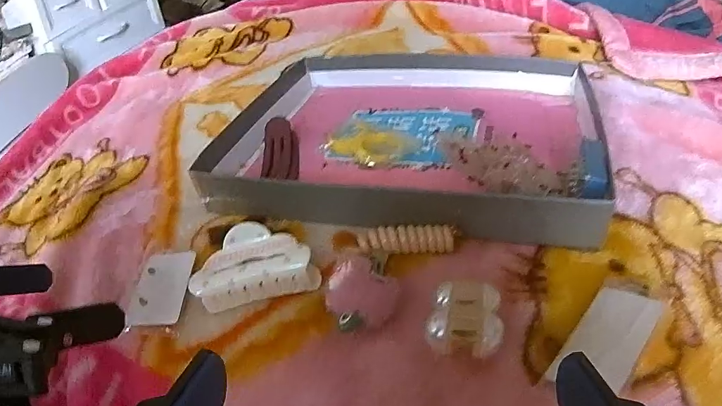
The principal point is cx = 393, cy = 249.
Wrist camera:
What translation vector, in centimetres, points from the camera to the pink heart? Axes: x forward, y right, z up.

(21.8, -1.4, -3.0)

Measured from the camera, what are the coordinates of the pearl clip along x forward, y right, z up? Please use centimetres.

(19.3, 3.4, -4.1)

